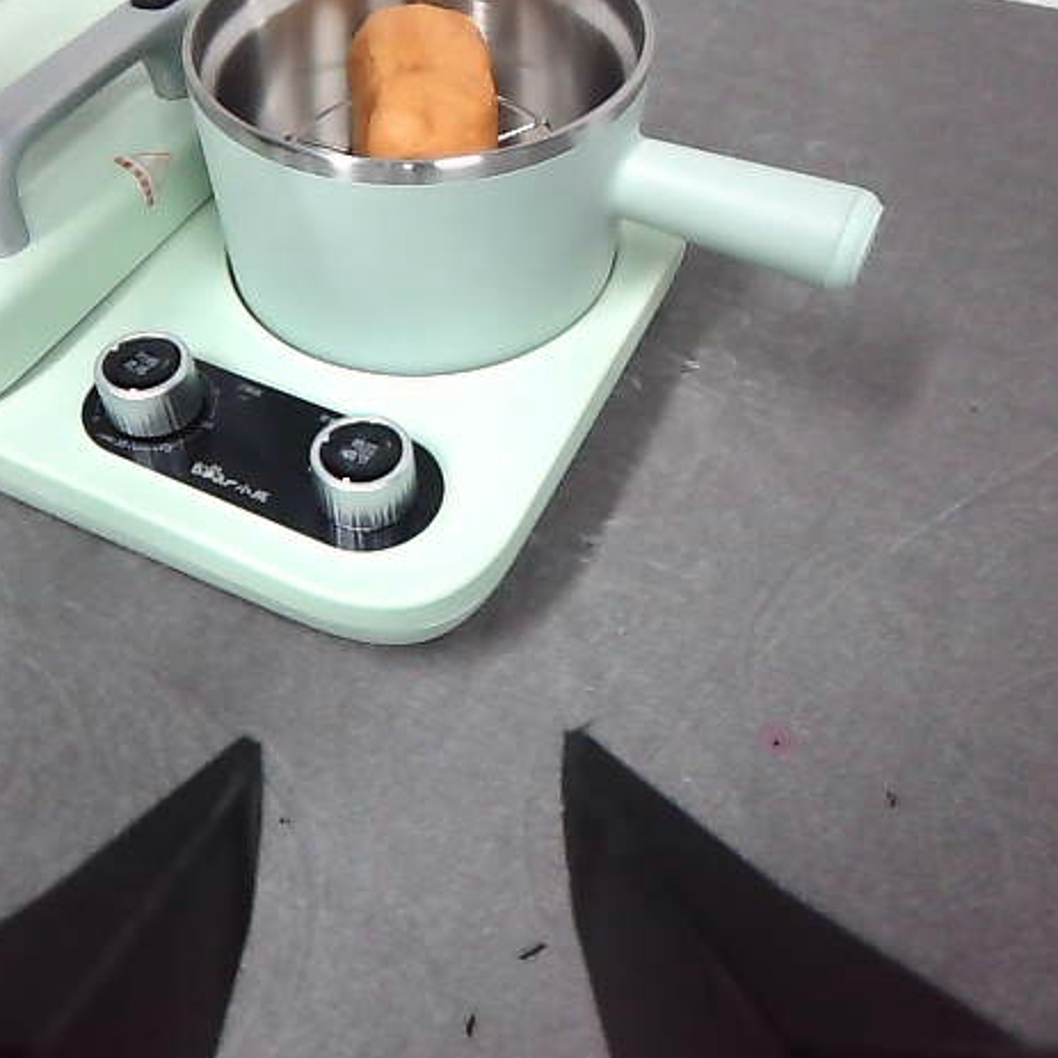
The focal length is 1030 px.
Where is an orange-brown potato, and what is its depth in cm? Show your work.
Pixel: (417, 81)
Edge pixels: (350, 84), (491, 78)
Span in the image = sqrt((491 - 350)^2 + (84 - 78)^2) = 141 px
Actual span: about 4.9 cm
Depth = focal length * actual span / span in the image = 1030 * 4.9 / 141 = 35.8 cm
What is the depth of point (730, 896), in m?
0.083
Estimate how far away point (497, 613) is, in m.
0.374
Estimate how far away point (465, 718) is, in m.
0.349
